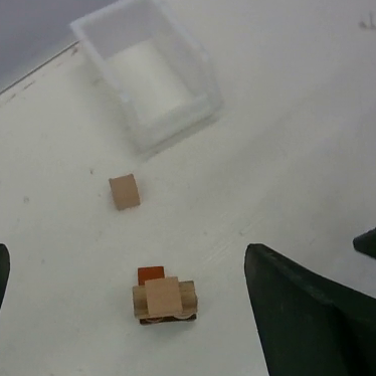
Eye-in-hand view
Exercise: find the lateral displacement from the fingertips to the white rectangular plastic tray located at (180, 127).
For the white rectangular plastic tray located at (180, 127): 5.7 centimeters right.
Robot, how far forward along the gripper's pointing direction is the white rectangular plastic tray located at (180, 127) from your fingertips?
32.5 centimeters.
